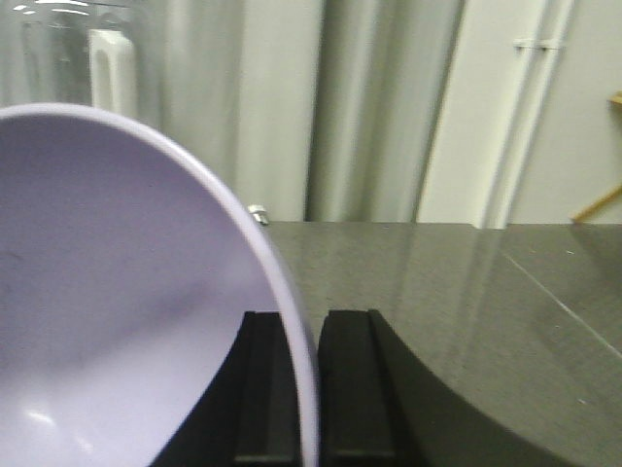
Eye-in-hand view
Input: With pixel x=7, y=263 as zero, what's the depth of pixel x=403, y=54 in centimeters? Return JSON.
Output: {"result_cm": 70.4}
Input: Need the closer of pixel x=45, y=179 and pixel x=456, y=76 to the camera. Return JSON.
Output: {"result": "pixel x=45, y=179"}
Input: How far does the camera sit from pixel x=15, y=277 in centimeters? Return JSON.
Output: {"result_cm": 14.8}
Input: In terms of distance to the camera, which is greater: pixel x=566, y=94 or pixel x=61, y=190? Return JSON.
Output: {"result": "pixel x=566, y=94"}
Input: How far is pixel x=7, y=263 to pixel x=45, y=179 in centimeters? Return JSON.
Output: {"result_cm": 3.4}
